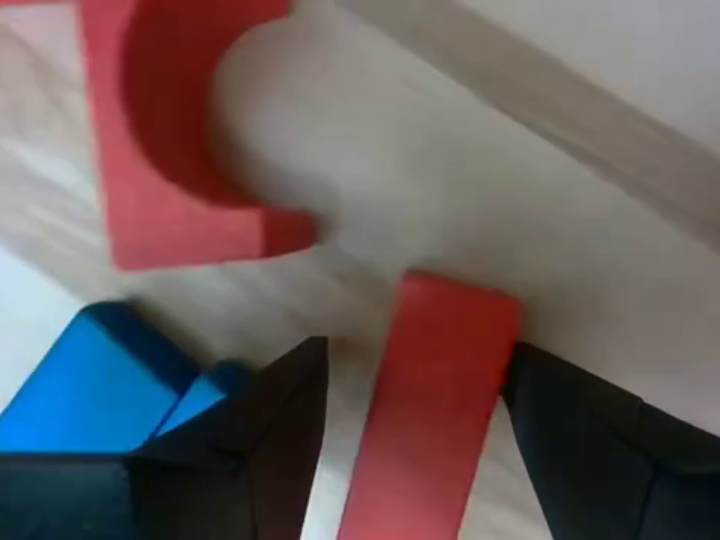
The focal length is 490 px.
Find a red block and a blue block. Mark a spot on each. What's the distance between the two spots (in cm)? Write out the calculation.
Red block: at (455, 329), depth ≈ 9.9 cm
Blue block: at (92, 405), depth ≈ 10.2 cm
Offset in the image plane ≈ 7.8 cm
Depth offset = 10.2 − 9.9 = 0.3 cm
Straight-line distance = √(offset in the image plane² + depth offset²) = √(7.8² + 0.3²) = 7.8 cm
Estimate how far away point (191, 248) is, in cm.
8.4
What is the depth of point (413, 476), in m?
0.101
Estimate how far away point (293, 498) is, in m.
0.075
